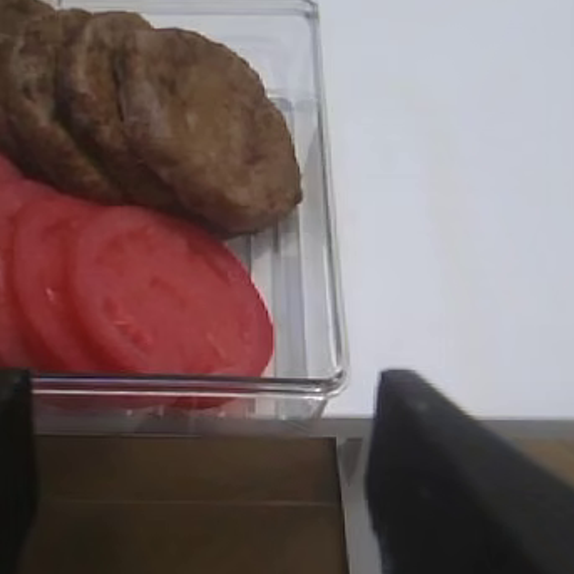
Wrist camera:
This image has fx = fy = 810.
Query: Q: lateral offset of the brown patty seen at x=203, y=123 from the end effector's fingertips. Use centimetres.
Result: Right 0.1 cm
Query: How far to go forward till I'm level with the brown patty seen at x=203, y=123 in centimetres?
Result: 20.8 cm
